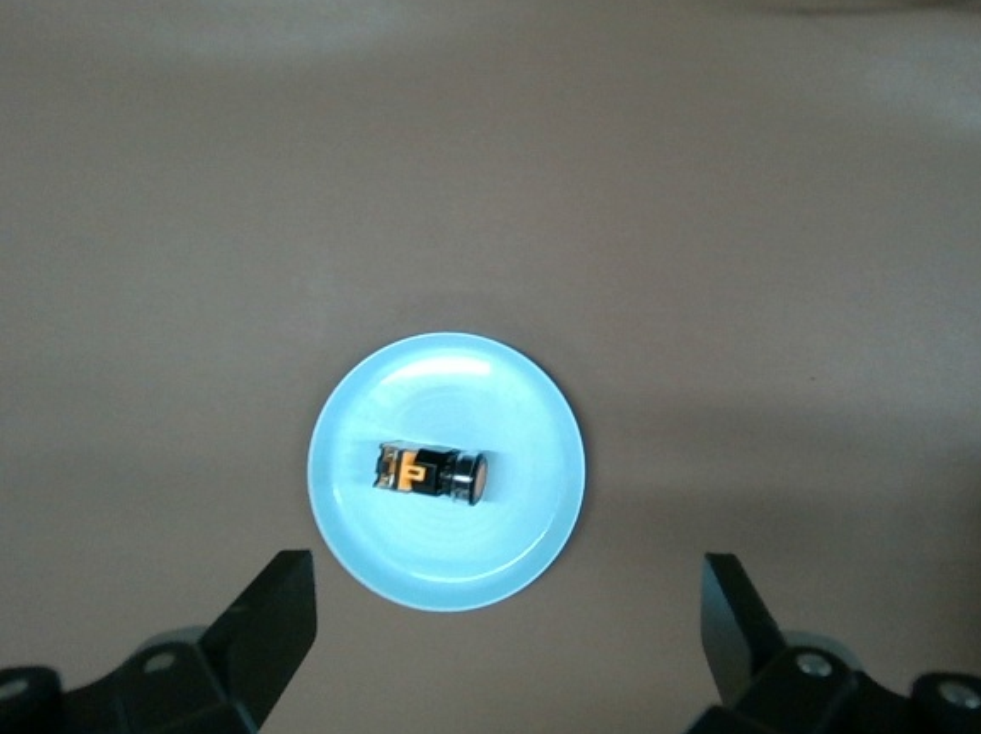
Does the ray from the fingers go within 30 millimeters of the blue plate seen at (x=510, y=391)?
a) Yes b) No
a
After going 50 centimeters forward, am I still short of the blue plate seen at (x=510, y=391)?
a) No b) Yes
a
